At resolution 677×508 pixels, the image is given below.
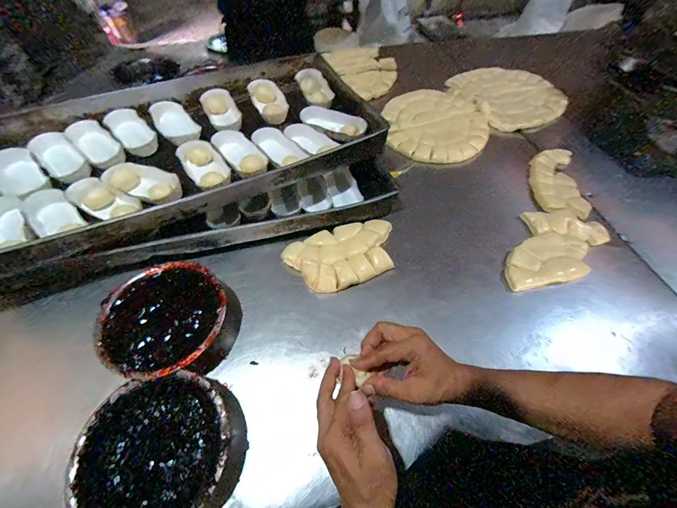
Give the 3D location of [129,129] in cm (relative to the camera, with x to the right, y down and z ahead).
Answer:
(-45.4, -27.0, 66.1)

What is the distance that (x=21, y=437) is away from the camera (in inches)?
18.97

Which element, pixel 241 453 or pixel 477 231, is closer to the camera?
pixel 241 453

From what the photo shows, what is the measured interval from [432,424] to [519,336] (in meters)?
0.22

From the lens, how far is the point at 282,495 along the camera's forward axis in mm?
402

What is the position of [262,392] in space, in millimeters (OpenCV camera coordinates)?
(-117, 213, 469)

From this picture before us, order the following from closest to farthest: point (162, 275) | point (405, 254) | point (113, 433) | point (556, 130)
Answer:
point (113, 433) → point (162, 275) → point (405, 254) → point (556, 130)

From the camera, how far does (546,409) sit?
32.3cm

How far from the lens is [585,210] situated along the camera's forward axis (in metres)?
0.67

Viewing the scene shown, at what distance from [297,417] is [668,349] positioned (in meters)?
0.62

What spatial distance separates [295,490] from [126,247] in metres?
0.47

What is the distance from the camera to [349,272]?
56.4 cm

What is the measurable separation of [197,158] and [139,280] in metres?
0.28

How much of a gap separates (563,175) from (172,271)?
87.2cm

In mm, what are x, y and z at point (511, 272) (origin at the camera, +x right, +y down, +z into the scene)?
(325, 34, 572)

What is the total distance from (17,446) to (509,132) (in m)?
1.23

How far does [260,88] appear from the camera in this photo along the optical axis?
2.432 feet

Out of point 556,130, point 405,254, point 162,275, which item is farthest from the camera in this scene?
point 556,130

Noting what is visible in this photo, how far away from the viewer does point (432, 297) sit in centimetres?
57.3

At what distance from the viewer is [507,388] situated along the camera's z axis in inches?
13.36

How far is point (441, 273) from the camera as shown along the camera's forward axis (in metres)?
0.60

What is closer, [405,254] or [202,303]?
[202,303]

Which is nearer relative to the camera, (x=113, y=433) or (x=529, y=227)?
(x=113, y=433)
